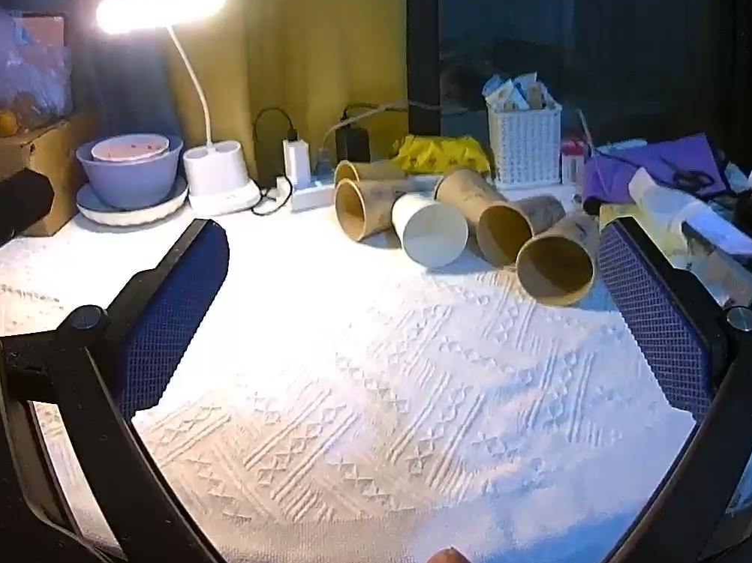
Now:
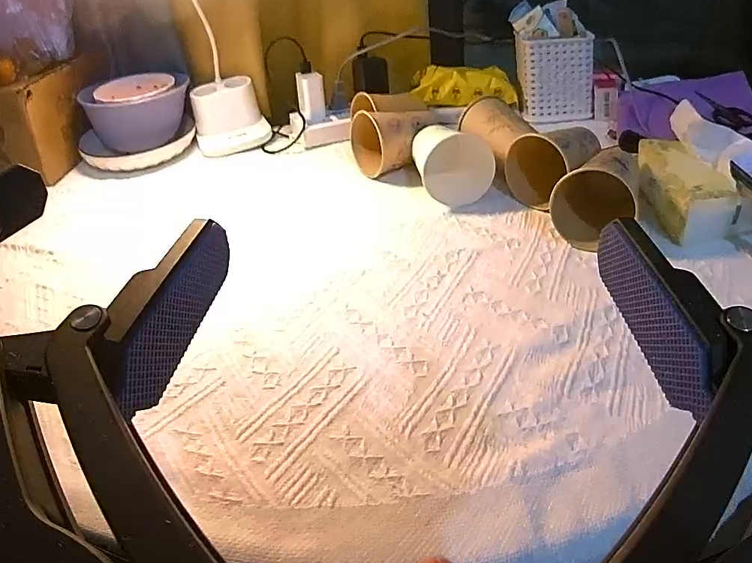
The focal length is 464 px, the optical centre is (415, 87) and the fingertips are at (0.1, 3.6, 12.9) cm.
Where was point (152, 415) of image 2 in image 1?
[166, 446]
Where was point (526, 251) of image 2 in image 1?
[495, 306]
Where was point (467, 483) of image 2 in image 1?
[445, 499]
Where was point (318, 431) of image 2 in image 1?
[316, 458]
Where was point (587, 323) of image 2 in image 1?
[549, 368]
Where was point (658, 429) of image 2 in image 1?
[612, 455]
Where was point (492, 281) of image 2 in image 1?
[465, 333]
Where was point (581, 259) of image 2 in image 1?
[545, 313]
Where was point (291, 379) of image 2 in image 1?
[290, 416]
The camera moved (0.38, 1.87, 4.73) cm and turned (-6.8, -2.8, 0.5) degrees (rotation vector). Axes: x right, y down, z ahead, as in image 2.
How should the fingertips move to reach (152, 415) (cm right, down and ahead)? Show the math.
In image 1: (166, 446)
Lens distortion: noticeable, but triangulation still works here
With the camera's turn undone = (166, 446) rotated by (6.8, 2.8, -0.5) degrees = (215, 360)
Parallax in x = 215 - 152 = 63 px
Pixels from centre = 215 - 415 = -200 px
Depth = (focal length * move right - pixels from centre * move ahead) / parallax = (464 * 0.38 - (-200) * 4.73) / 63 = (176.32 - (-946)) / 63 = 1122.32 / 63 = 17.8 cm
Right of the camera ≈ -14.7 cm
Down from the camera ≈ 18.4 cm
Offset = (right, down, depth) - fingertips = (-14.7, 18.4, 17.8) - (0.1, 3.6, 12.9) = (-14.8, 14.8, 4.9) cm
Between the fingers? no
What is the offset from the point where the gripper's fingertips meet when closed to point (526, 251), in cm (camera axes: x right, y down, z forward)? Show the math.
In image 1: (495, 306)
Lens distortion: too large to triangulate
Depth ≈ 35.0 cm
Right of the camera ≈ 9.0 cm
Down from the camera ≈ 13.3 cm
Offset = (right, down, depth) - fingertips = (9.0, 13.3, 35.0) - (0.1, 3.6, 12.9) = (8.9, 9.7, 22.1) cm
Between the fingers? no
